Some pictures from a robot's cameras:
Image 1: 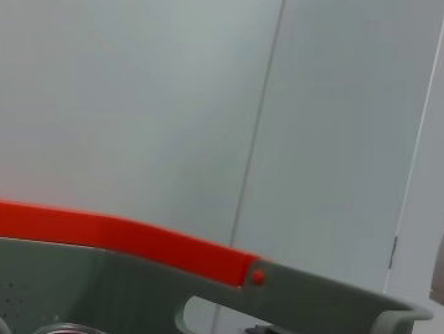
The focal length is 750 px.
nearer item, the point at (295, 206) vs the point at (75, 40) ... the point at (75, 40)
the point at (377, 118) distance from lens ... 0.915 meters
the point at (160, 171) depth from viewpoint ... 0.616 meters
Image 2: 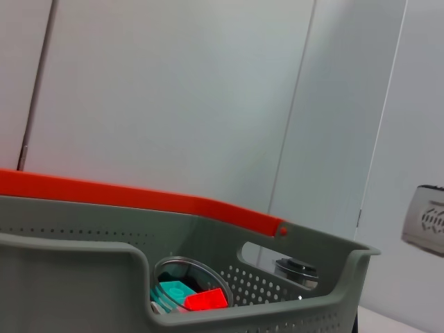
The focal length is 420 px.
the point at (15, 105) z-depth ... 0.397 meters
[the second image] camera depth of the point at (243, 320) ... 0.256 meters
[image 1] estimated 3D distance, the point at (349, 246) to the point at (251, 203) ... 0.232 meters
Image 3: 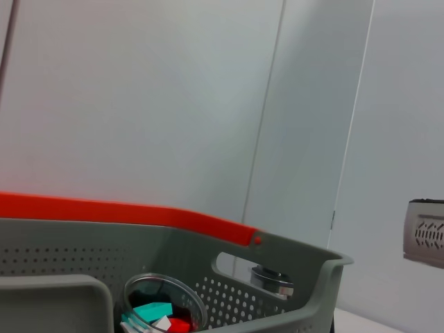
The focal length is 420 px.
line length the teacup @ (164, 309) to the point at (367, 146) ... 0.742 meters
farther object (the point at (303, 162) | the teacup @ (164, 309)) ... the point at (303, 162)
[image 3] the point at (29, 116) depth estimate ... 0.413 meters
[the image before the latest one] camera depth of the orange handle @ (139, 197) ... 0.491 meters
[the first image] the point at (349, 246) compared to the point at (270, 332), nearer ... the point at (270, 332)
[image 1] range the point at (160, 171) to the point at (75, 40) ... 0.142 meters
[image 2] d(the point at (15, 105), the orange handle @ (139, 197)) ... 0.165 meters
